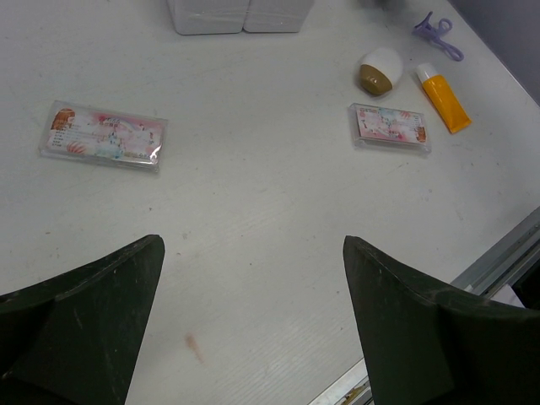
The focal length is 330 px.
- need distance the orange tube at pixel 435,86 to the white compartment box at pixel 268,16
Tell me briefly.
- roughly 27.1 centimeters
- open gripper how much for the orange tube? Tell me briefly.
- Best guess: 3.3 centimeters.
- Looking at this picture, how long is the orange tube? Tell me briefly.
- Somewhere around 11.6 centimeters.
- Quick one: depth of the purple clip? Tell me briefly.
- Around 55.5 centimeters.
